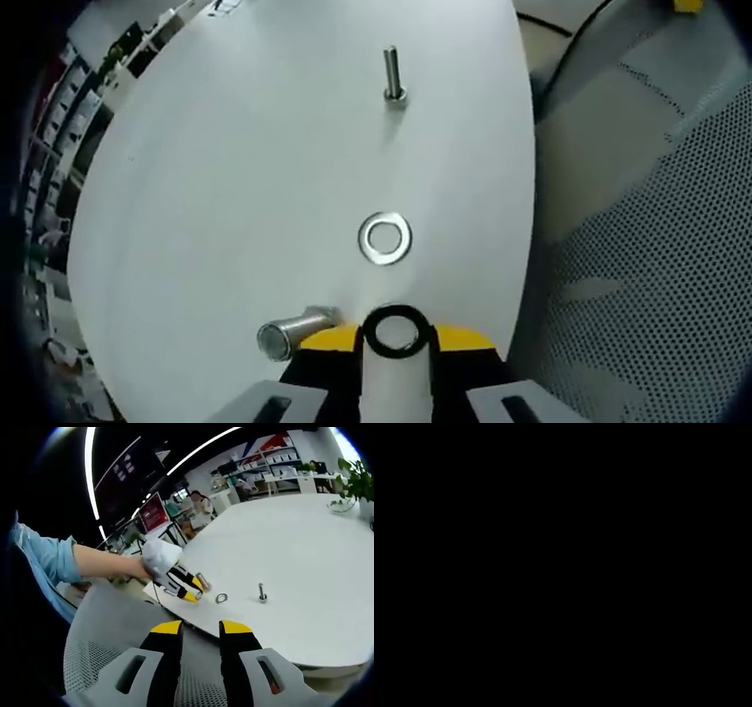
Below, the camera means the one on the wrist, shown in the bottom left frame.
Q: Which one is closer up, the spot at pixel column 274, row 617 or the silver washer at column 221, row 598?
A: the spot at pixel column 274, row 617
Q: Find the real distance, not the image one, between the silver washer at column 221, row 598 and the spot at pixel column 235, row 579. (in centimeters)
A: 7.8 centimeters
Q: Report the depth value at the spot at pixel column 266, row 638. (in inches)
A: 7.5 inches
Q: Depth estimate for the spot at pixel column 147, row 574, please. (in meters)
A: 0.282 meters
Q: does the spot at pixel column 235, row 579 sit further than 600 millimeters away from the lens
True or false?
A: false
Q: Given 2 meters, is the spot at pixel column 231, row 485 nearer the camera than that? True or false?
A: false
